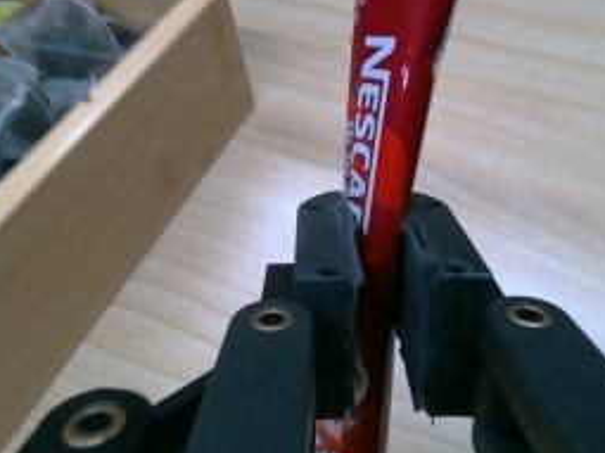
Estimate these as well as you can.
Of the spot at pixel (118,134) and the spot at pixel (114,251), the spot at pixel (114,251) is lower.
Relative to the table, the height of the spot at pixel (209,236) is 0.0cm.
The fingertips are 10.4cm off the table.
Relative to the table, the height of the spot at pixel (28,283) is 4.7cm.
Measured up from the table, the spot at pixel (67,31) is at 7.0cm.
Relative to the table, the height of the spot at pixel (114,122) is 6.6cm.
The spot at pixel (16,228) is 6.7cm above the table.
